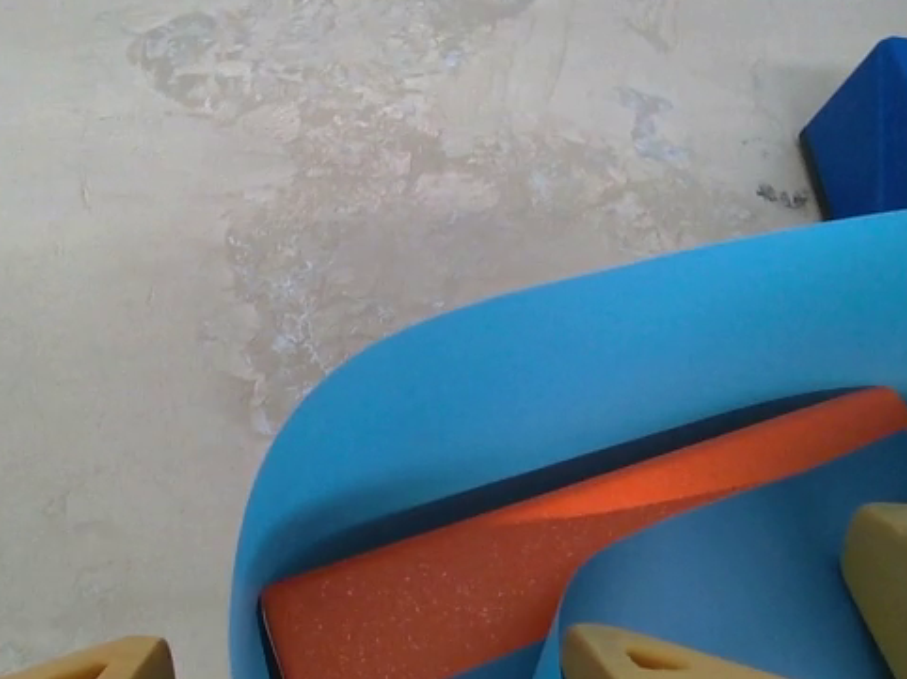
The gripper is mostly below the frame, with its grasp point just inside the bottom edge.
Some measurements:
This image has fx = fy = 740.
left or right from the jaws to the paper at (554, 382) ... Right.
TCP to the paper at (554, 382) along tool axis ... 5.1 cm.
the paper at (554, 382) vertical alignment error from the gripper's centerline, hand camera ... 1.6 cm up.
